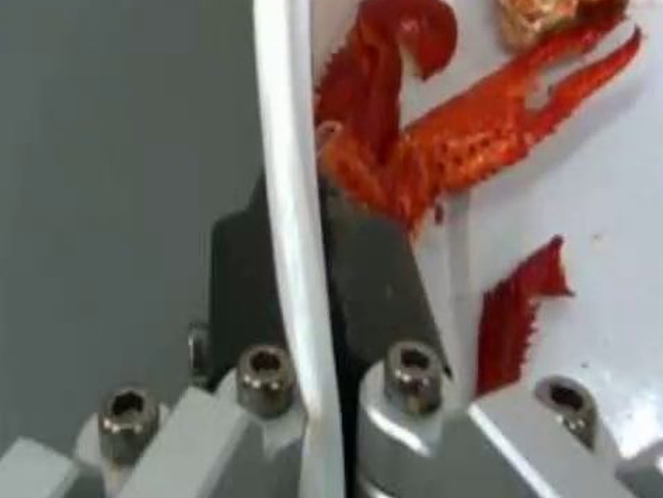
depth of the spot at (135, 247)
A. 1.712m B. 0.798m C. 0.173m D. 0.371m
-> C
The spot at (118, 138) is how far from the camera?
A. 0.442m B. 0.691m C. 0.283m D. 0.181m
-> D
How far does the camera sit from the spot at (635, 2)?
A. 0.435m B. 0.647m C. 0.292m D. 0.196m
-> D
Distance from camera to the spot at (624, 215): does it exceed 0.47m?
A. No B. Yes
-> A
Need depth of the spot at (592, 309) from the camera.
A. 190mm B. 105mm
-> A
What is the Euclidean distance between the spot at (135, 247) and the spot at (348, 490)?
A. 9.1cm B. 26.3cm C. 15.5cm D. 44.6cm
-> A
